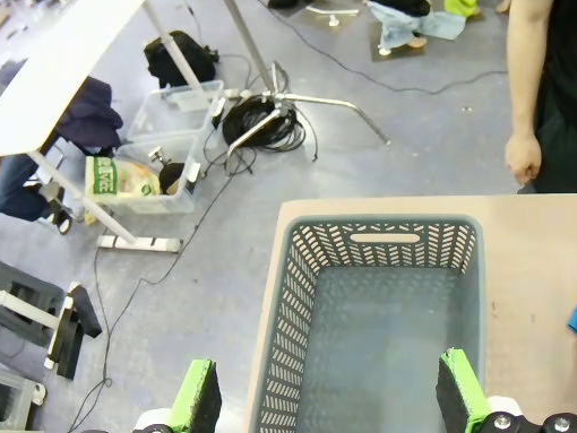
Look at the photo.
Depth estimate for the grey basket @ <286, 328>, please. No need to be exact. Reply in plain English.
From the lens, the grey basket @ <286, 328> is about 46 centimeters away.
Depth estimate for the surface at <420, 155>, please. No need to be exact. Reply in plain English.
From the lens, the surface at <420, 155> is about 165 centimeters away.
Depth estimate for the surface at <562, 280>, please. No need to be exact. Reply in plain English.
From the lens, the surface at <562, 280> is about 46 centimeters away.
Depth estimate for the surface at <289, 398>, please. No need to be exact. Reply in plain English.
From the lens, the surface at <289, 398> is about 46 centimeters away.
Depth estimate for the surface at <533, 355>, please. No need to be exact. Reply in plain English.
From the lens, the surface at <533, 355> is about 43 centimeters away.
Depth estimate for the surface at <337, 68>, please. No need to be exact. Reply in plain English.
From the lens, the surface at <337, 68> is about 210 centimeters away.
